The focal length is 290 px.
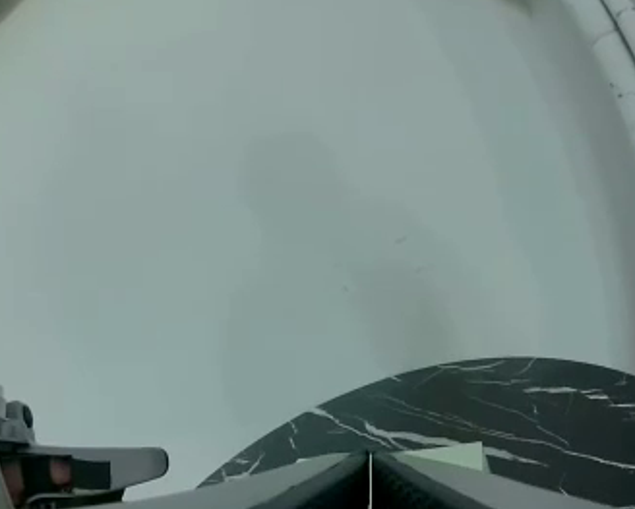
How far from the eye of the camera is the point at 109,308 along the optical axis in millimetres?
675

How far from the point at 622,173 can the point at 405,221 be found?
1.970 ft

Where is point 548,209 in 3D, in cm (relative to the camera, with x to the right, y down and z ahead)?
(55.2, -13.4, 58.6)

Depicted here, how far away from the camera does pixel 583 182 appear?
1.895 feet

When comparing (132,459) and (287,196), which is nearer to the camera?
(132,459)

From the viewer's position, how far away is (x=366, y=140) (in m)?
0.642

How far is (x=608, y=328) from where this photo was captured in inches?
21.24

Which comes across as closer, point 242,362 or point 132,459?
point 132,459

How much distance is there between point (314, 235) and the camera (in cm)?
64.4

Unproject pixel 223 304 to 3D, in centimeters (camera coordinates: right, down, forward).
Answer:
(-21.3, 10.8, 65.5)

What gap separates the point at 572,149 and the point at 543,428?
71.9 cm

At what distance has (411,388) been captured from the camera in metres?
0.508

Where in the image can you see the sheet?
[446,455]

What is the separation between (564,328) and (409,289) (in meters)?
0.433

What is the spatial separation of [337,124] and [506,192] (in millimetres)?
415

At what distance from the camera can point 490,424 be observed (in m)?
0.298

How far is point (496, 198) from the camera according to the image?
1.980 ft

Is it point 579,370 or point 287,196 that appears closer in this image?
point 579,370
